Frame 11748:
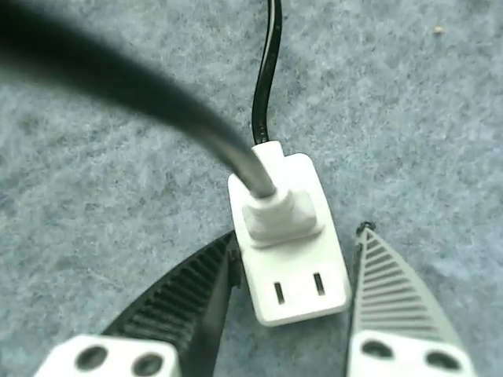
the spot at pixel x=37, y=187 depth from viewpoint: 4.8 inches
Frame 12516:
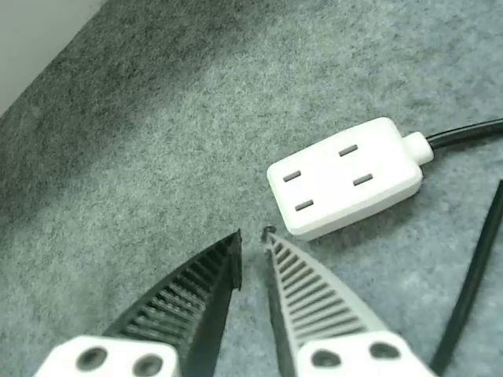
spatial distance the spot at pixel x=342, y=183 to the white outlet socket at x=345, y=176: 0.1 inches
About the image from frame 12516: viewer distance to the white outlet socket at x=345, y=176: 4.8 inches
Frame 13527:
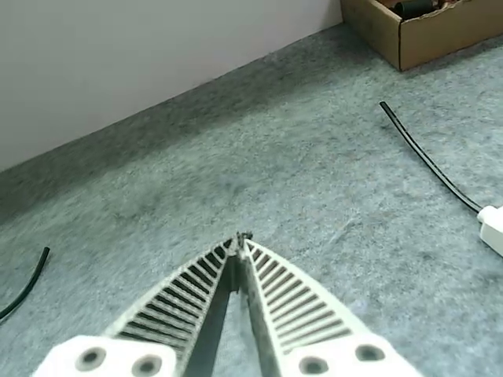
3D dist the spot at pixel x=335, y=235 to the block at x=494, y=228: 3.6 inches
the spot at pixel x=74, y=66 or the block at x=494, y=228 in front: the block at x=494, y=228
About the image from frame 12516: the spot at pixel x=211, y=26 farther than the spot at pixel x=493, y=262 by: 3.1 inches
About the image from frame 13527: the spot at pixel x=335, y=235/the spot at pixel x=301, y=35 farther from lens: the spot at pixel x=301, y=35
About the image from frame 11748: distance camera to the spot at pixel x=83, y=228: 4.8 inches
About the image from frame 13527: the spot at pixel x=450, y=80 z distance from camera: 12.4 inches
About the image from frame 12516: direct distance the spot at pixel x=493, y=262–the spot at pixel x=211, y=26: 6.7 inches
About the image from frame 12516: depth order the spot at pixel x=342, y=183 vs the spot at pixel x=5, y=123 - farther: the spot at pixel x=5, y=123
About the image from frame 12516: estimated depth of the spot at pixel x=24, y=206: 9.0 inches
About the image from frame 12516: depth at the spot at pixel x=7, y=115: 10.4 inches
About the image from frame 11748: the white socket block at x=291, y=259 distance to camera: 4.0 inches
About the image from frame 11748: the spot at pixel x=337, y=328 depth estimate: 4.8 inches
